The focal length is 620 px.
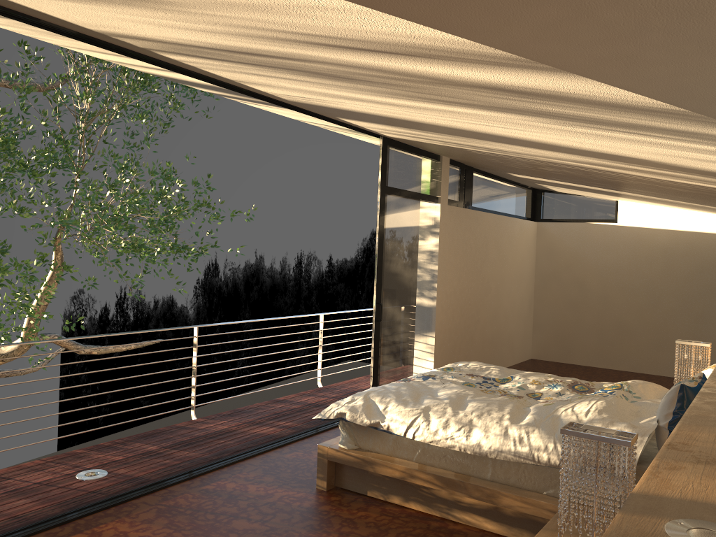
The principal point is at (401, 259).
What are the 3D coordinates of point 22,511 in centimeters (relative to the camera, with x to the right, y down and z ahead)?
(-199, 133, 325)

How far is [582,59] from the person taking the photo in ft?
6.74

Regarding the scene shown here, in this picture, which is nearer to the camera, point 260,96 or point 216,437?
point 260,96

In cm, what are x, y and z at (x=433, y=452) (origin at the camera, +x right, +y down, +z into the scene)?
(18, 108, 344)

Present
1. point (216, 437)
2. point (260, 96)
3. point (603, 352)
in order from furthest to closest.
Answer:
point (603, 352) > point (216, 437) > point (260, 96)

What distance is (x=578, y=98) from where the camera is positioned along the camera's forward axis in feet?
8.39

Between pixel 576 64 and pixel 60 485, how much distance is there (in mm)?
3592

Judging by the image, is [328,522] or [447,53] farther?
[328,522]

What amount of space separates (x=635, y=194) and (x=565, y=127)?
13.1 feet

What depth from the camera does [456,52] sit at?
2.17m

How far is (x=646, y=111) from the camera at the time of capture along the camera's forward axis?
2.58 m

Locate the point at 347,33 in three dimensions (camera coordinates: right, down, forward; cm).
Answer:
(-19, -80, 219)

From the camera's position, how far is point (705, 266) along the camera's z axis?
7774 mm

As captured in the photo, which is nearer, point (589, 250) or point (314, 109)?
point (314, 109)

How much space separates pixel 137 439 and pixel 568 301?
19.7ft

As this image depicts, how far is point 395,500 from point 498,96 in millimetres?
2304

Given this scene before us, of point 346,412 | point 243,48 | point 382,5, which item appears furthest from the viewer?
point 346,412

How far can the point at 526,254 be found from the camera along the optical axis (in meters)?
8.59

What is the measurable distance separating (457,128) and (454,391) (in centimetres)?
172

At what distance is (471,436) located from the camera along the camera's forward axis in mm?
3307

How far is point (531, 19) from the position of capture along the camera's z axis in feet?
5.98

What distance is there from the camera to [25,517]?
10.5 ft

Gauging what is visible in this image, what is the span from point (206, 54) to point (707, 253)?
22.2 ft
